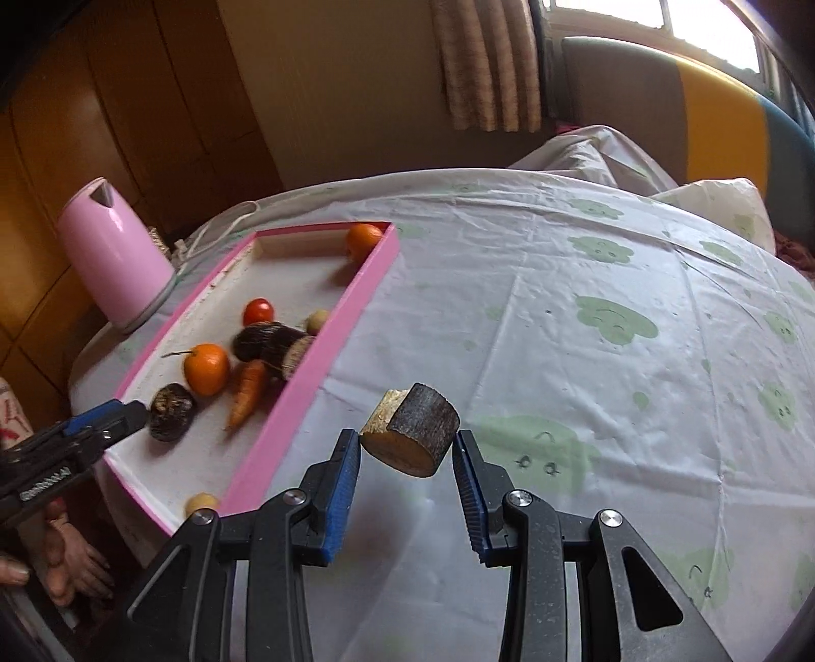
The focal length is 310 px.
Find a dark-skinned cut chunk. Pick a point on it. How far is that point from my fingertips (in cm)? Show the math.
Where the fingertips would meet: pixel (407, 442), depth ≈ 12.9 cm
Dark-skinned cut chunk: pixel (412, 438), depth ≈ 10.3 cm
Ahead = object depth − fingertip depth = 10.3 − 12.9 = -2.6 cm
Right of the fingertips ≈ 0.2 cm
Down from the fingertips ≈ -0.9 cm
Total distance = √(ahead² + right² + down²) = √((-2.6)² + 0.2² + (-0.9)²) = 2.8 cm
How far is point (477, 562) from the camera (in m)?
0.117
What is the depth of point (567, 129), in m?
0.554
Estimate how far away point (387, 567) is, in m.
0.122
